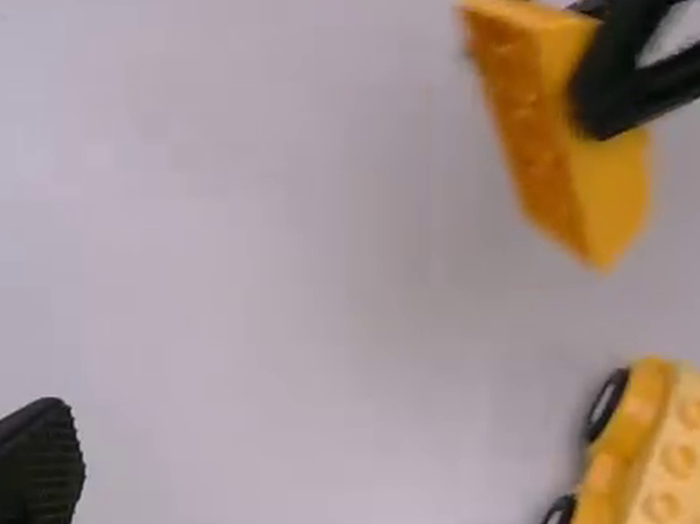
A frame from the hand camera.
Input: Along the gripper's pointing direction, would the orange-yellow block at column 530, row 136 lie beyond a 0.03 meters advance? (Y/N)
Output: Y
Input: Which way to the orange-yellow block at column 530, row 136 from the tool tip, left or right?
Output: right
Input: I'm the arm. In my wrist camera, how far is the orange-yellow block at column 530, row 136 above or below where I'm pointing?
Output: 0.016 meters up
